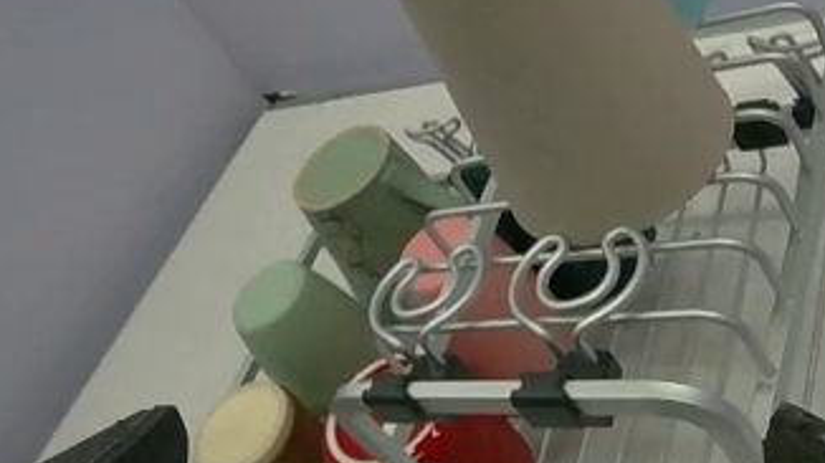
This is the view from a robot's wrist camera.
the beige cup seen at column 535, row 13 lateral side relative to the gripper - Right.
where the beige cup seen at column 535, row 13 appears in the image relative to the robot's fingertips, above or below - Above.
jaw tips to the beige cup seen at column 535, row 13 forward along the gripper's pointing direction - 15 cm.
